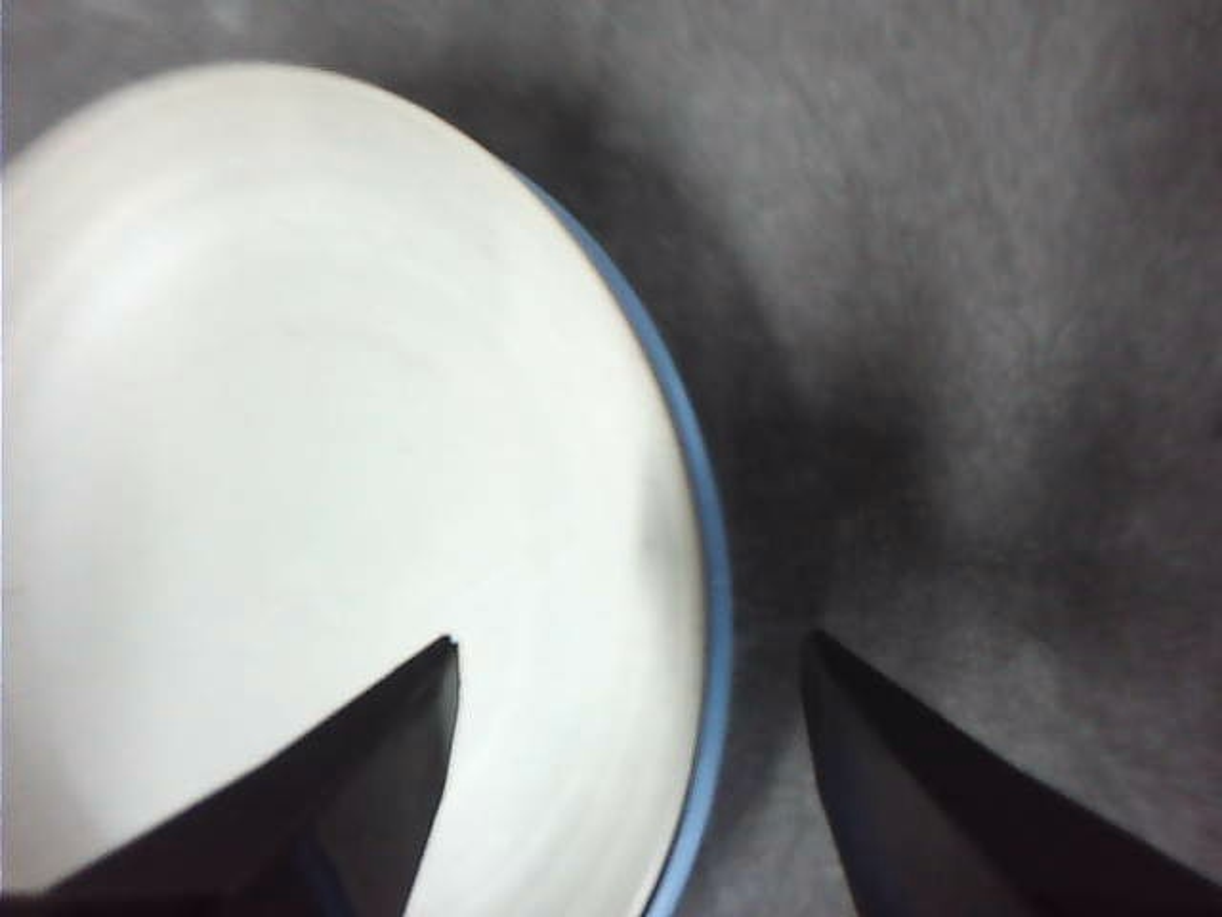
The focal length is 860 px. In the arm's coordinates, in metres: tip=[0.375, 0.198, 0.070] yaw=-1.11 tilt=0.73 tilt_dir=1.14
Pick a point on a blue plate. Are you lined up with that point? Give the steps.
Blue plate: at (711, 575)
Spot straight below the gripper: (683, 658)
Offset right in the picture ≈ 0.008 m
Offset up in the picture ≈ 0.013 m
Picture right, in the arm's axes = (cos(yaw), sin(yaw)) = (cos(-1.11), sin(-1.11)) = (0.445, -0.896)
Picture up, in the arm's axes = (-sin(yaw), cos(yaw)) = (0.896, 0.445)
Move = offset right · picture right + offset up · picture up = 0.008 · (0.445, -0.896) + 0.013 · (0.896, 0.445) = (0.015, -0.001) m
New position = tip + move = (0.375, 0.198) + (0.015, -0.001) = (0.390, 0.197) m
Length of the move = √(0.015² + (-0.001)²) = 0.015 m
Lined up (within 0.02 m)? 0.015 < 0.02, so yes
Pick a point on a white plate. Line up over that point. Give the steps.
White plate: at (327, 461)
Spot straight below the gripper: (683, 658)
Offset right in the picture ≈ -0.087 m
Offset up in the picture ≈ 0.039 m
Picture right, in the arm's axes = (cos(yaw), sin(yaw)) = (cos(-1.11), sin(-1.11)) = (0.445, -0.896)
Picture up, in the arm's axes = (-sin(yaw), cos(yaw)) = (0.896, 0.445)
Move = offset right · picture right + offset up · picture up = -0.087 · (0.445, -0.896) + 0.039 · (0.896, 0.445) = (-0.004, 0.095) m
New position = tip + move = (0.375, 0.198) + (-0.004, 0.095) = (0.371, 0.293) m
Length of the move = √((-0.004)² + 0.095²) = 0.095 m
Already lined up (within 0.02 m)? 0.095 ≥ 0.02, so no
